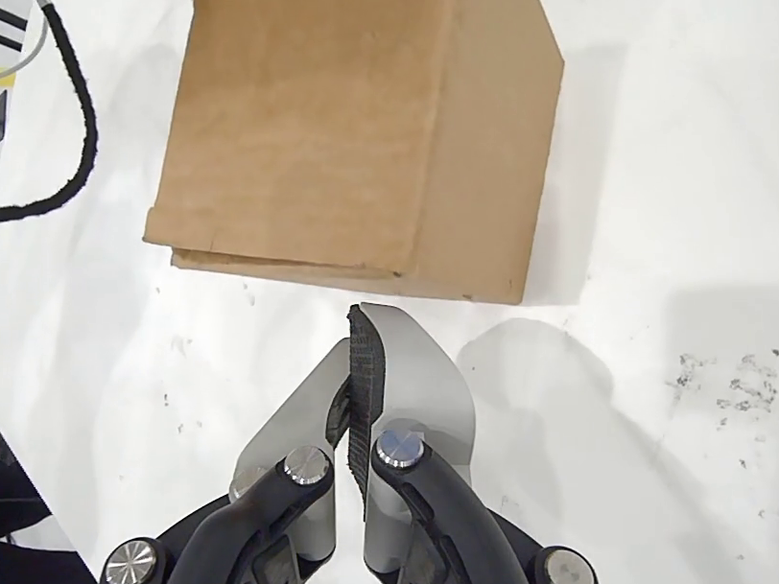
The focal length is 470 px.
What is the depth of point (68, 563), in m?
0.795
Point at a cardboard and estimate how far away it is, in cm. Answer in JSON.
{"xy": [366, 111], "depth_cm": 9.5}
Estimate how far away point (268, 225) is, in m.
0.106
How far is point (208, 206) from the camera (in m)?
0.118
